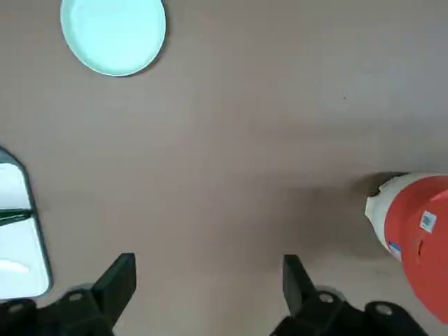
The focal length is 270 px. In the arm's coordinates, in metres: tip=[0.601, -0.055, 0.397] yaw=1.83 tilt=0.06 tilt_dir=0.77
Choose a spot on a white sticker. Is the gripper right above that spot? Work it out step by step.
White sticker: pixel (428, 221)
Spot straight below the gripper: (218, 161)
Offset right in the picture: about 0.313 m
Offset up in the picture: about -0.068 m
Picture right, in the arm's axes = (cos(yaw), sin(yaw)) = (cos(1.83), sin(1.83)) = (-0.256, 0.967)
Picture up, in the arm's axes = (-sin(yaw), cos(yaw)) = (-0.967, -0.256)
Move = offset right * picture right + offset up * picture up = 0.313 * (-0.256, 0.967) + (-0.068) * (-0.967, -0.256) = (-0.014, 0.320) m
New position = tip + move = (0.601, -0.055) + (-0.014, 0.320) = (0.587, 0.265) m
Distance to move = sqrt((-0.014)^2 + 0.320^2) = 0.320 m
Lined up (within 0.02 m)? 0.320 >= 0.02, so no
